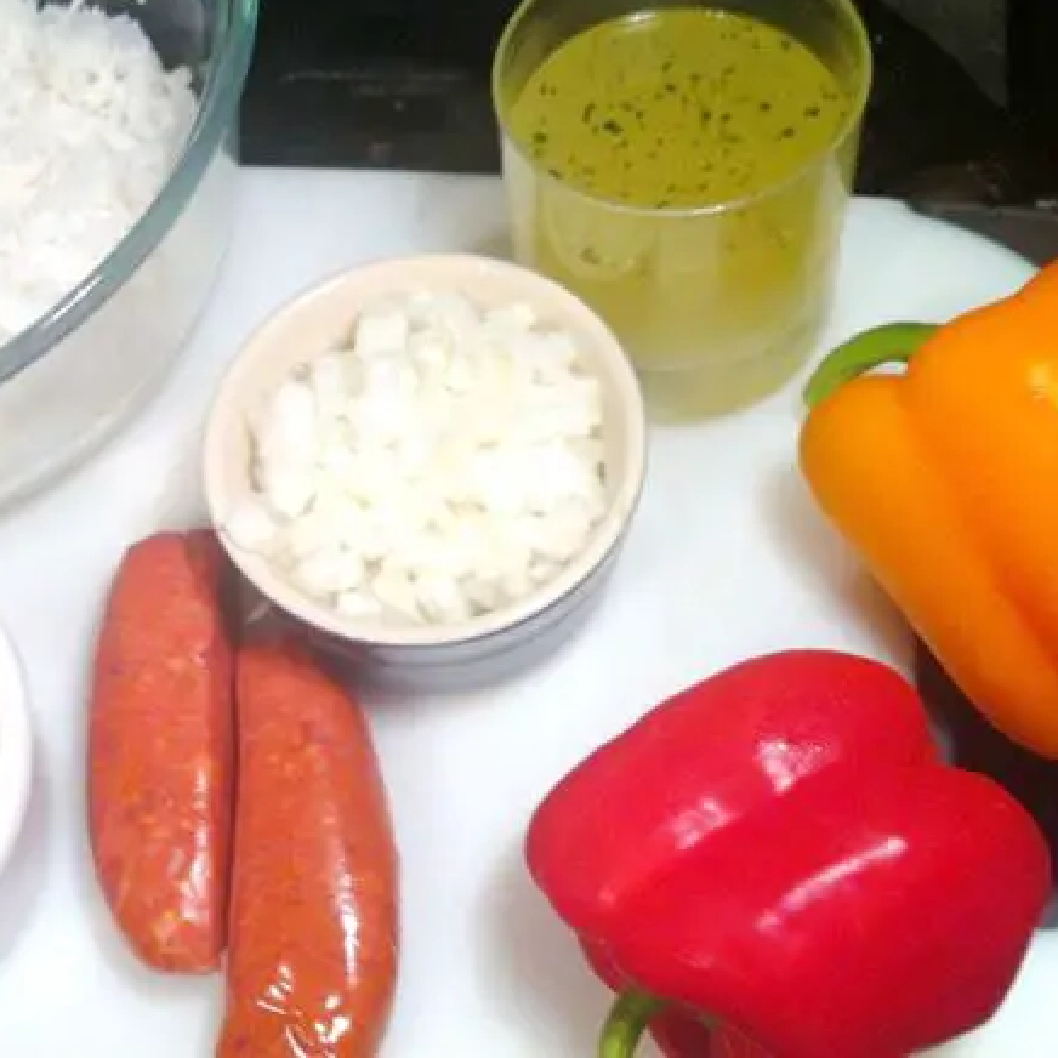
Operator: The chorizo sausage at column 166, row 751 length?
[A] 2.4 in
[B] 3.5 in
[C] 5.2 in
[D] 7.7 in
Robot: B
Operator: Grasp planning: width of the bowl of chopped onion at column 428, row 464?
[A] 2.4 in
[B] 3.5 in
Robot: B
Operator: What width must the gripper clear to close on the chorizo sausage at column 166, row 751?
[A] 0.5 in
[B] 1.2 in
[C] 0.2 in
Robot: B
